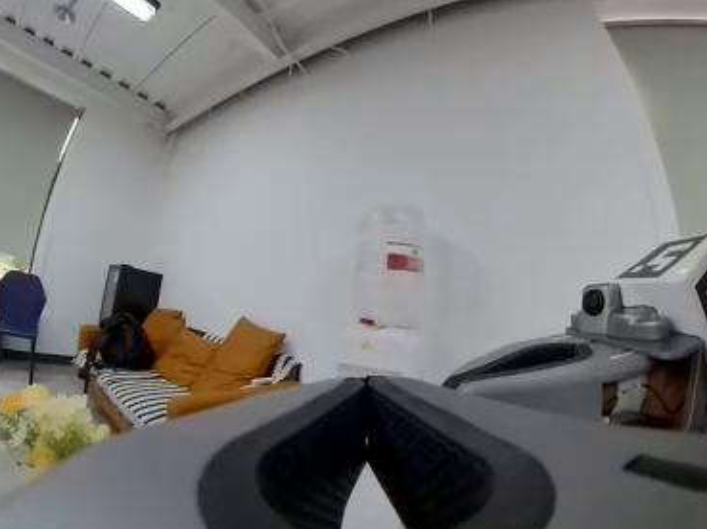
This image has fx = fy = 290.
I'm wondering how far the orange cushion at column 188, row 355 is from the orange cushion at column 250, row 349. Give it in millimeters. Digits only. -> 526
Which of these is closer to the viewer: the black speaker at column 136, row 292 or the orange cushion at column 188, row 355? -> orange cushion
